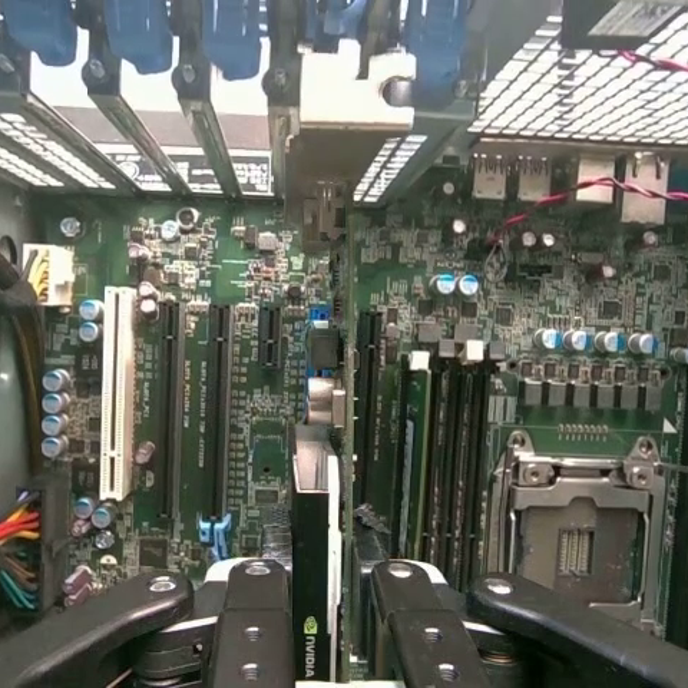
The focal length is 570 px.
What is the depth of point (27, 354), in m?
0.227
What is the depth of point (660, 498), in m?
0.242
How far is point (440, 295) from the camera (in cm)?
23.7
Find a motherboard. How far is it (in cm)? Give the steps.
Pixel: (521, 361)
Endpoints: (48, 356), (681, 410)
Apparent size = √((681 - 48)² + (410 - 356)²) = 635 px
Real size ≈ 27.1 cm
Depth = focal length × real size / apparent size = 570 × 27.1 / 635 = 24.3 cm
